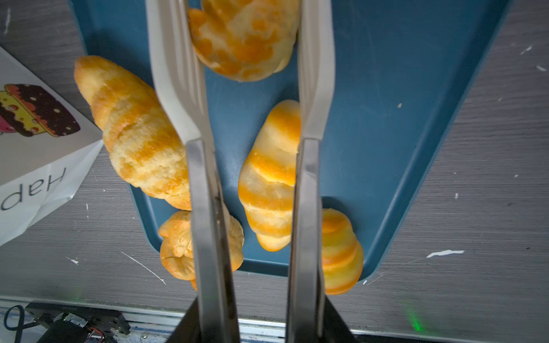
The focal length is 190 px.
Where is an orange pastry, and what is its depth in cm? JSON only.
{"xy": [267, 173], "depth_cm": 14.2}
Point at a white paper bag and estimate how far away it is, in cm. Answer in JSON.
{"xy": [50, 141], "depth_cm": 15.2}
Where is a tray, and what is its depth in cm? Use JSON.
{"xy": [412, 48], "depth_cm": 12.7}
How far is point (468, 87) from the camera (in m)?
0.126
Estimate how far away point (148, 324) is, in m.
0.363
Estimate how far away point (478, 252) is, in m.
0.202
